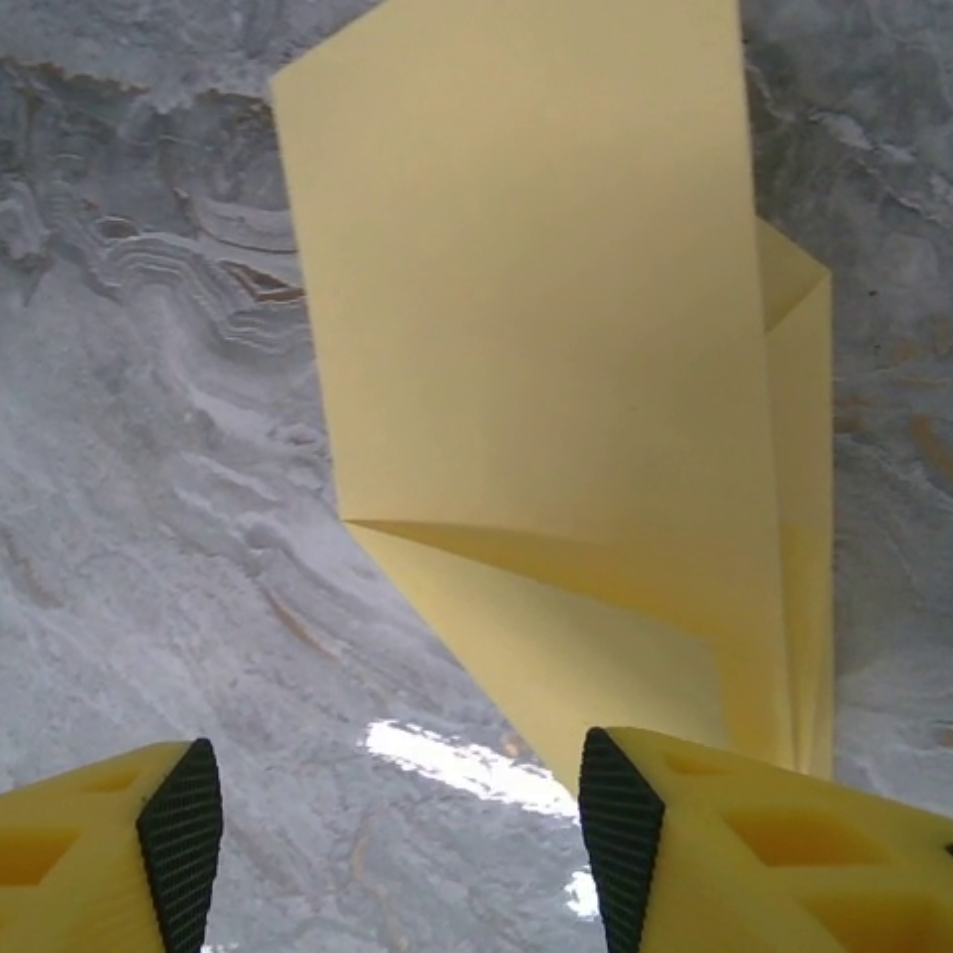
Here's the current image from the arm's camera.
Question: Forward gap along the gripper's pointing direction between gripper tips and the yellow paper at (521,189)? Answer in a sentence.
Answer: Moving straight along its axis, the tool tip reaches the level of the yellow paper at (521,189) after 0.082 m.

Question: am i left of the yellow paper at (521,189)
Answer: yes

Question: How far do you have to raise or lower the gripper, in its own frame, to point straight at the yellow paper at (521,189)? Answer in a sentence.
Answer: The up/down move of the end effector in its own frame that lines it up with the yellow paper at (521,189) is 0.059 m up.

